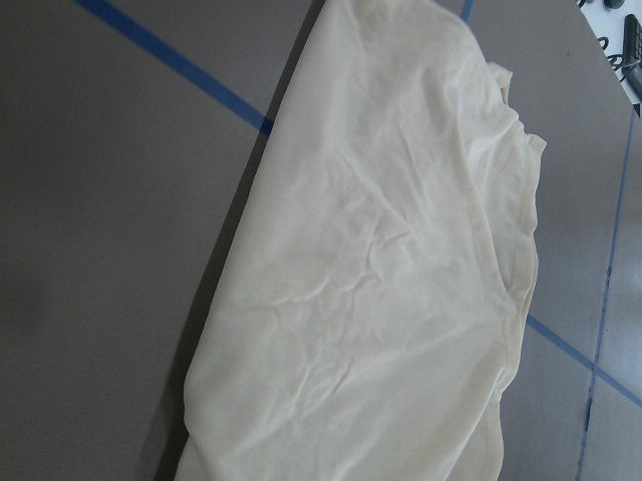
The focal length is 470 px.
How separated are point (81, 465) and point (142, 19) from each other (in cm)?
20.4

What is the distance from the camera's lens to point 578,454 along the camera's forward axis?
1.766ft

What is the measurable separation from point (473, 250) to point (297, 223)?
0.617ft

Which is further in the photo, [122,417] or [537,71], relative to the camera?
[537,71]

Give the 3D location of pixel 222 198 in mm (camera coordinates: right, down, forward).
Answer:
(-53, -24, 247)

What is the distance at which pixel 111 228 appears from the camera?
210 millimetres

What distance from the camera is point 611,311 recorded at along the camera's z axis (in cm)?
61.4

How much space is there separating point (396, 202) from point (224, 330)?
0.150 m

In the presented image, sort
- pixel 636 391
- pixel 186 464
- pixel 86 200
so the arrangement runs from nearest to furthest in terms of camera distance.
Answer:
pixel 86 200, pixel 186 464, pixel 636 391

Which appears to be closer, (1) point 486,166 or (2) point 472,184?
(2) point 472,184

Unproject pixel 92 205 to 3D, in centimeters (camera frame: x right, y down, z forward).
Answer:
(-10.1, -1.6, 20.5)

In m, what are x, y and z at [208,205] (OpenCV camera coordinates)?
(-0.059, -0.019, 0.241)

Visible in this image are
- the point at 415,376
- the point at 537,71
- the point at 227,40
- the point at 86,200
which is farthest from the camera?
the point at 537,71

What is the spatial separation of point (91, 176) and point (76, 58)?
52 millimetres

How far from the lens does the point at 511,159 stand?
440 millimetres

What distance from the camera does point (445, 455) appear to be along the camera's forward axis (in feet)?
1.160

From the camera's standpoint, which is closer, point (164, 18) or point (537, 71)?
point (164, 18)

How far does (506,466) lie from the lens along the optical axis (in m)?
0.434

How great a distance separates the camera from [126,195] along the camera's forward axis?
21.5 centimetres

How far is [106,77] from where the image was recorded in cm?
21.1

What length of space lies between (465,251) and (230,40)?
0.239 m

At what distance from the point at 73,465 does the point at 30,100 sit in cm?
15.4

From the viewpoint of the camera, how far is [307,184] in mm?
267
